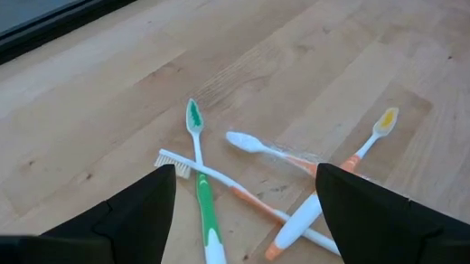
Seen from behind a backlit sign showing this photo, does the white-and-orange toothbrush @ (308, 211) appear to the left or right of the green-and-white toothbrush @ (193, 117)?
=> Left.
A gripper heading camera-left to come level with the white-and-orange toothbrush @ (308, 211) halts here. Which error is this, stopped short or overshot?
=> Overshot.
